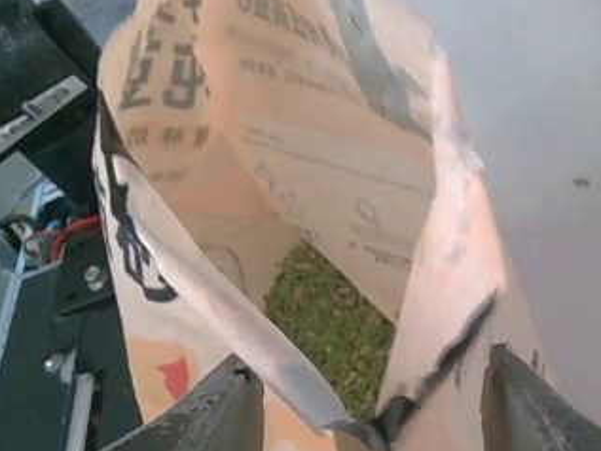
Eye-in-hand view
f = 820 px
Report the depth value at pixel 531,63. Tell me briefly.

Pixel 531,63 lies at roughly 44.2 cm from the camera.

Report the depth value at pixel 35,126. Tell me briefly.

Pixel 35,126 lies at roughly 46.5 cm from the camera.

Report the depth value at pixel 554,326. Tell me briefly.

Pixel 554,326 lies at roughly 33.5 cm from the camera.

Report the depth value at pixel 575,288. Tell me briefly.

Pixel 575,288 lies at roughly 34.1 cm from the camera.

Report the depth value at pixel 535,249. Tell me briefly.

Pixel 535,249 lies at roughly 36.4 cm from the camera.

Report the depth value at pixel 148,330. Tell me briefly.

Pixel 148,330 lies at roughly 21.6 cm from the camera.

